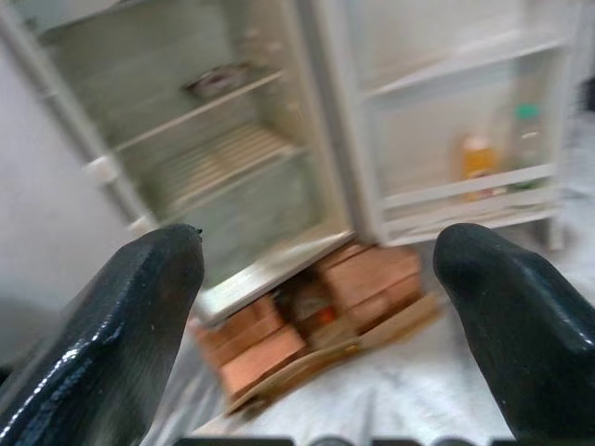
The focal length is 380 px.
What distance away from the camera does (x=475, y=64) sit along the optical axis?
0.602m

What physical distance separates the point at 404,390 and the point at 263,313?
14.47 inches

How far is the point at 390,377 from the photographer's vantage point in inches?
34.14

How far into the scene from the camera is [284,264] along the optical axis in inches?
36.02

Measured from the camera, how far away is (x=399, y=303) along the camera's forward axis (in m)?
0.937

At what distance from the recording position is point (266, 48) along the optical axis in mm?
794

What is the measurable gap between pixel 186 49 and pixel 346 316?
74.9 centimetres

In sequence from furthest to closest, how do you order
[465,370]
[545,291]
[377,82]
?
[465,370] → [377,82] → [545,291]

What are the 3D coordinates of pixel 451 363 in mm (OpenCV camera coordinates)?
(341, 319, 855)

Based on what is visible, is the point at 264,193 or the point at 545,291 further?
the point at 264,193

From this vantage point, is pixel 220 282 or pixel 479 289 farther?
pixel 220 282

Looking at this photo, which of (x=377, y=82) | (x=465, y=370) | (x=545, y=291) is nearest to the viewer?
(x=545, y=291)

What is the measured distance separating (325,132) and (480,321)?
709 millimetres

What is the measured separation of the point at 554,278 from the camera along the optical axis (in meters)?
0.068

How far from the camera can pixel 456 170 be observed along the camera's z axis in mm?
762

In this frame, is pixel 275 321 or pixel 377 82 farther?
pixel 275 321

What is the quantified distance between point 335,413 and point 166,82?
0.860 meters

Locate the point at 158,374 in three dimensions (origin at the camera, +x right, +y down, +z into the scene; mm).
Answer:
(-28, 31, 76)

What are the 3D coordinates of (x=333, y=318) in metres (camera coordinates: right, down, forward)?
(0.089, 0.258, 1.024)

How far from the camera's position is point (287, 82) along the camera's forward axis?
791 mm

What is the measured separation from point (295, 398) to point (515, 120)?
75.3cm

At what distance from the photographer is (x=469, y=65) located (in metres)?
0.604

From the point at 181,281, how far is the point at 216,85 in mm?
751
